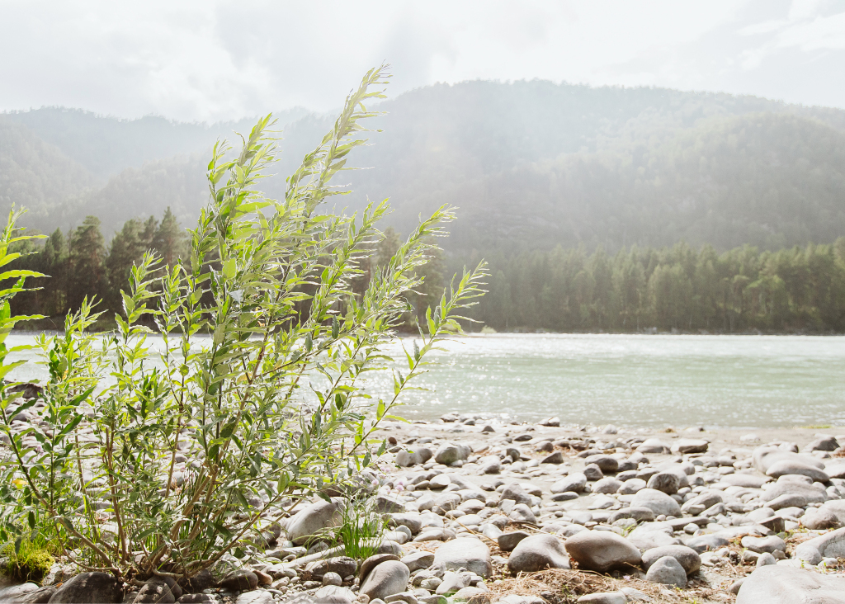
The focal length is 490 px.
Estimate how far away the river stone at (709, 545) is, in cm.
407.8
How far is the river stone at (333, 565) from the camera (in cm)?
330.1
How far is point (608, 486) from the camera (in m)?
6.254
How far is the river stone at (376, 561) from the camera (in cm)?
324.2
